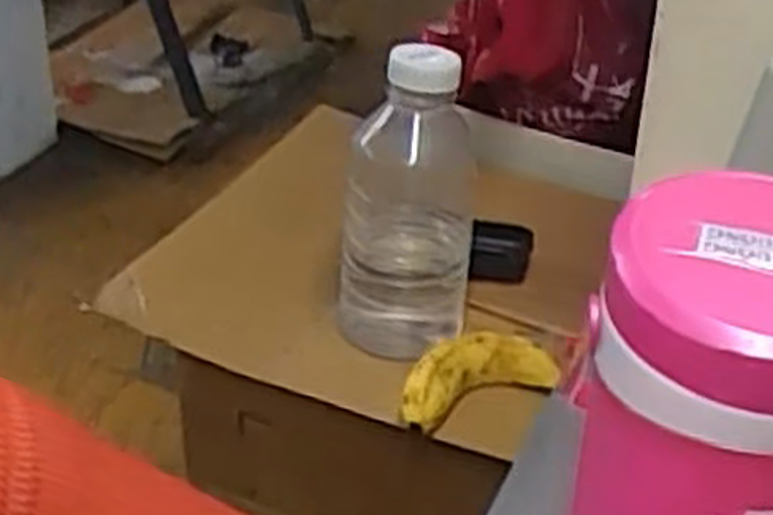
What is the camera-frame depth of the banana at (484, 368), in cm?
79.8
